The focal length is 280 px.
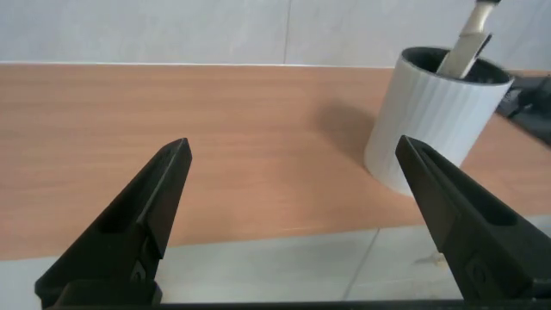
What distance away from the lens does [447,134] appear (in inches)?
14.03

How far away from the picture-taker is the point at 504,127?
0.645 metres

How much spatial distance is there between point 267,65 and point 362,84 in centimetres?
27.8

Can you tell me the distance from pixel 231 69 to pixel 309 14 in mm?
258

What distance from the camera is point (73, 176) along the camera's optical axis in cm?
42.6

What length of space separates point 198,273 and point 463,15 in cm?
96.6

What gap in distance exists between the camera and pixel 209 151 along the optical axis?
1.620ft

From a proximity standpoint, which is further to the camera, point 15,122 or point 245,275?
point 15,122

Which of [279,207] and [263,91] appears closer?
[279,207]

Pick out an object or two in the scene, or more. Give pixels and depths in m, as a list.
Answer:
- knife (465,47): 0.344 m
- holder (431,120): 0.354 m

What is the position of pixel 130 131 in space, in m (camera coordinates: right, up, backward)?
(-0.275, 0.049, -0.523)

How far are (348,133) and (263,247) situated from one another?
31.3cm

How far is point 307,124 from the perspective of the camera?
58.3 cm

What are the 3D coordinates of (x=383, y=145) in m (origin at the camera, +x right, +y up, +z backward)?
(0.165, 0.017, -0.424)

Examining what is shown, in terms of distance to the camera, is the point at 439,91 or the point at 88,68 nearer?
the point at 439,91

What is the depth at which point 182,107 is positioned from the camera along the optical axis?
0.600m

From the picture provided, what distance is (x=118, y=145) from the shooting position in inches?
19.29

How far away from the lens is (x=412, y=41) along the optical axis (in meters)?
0.836
